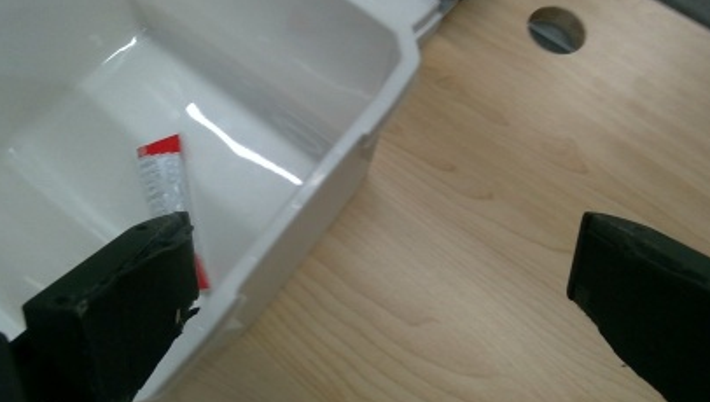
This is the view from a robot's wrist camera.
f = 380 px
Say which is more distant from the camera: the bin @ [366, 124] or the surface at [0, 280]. surface at [0, 280]
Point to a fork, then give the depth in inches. fork not visible
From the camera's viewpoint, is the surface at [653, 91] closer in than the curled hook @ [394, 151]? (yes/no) no curled hook in this image
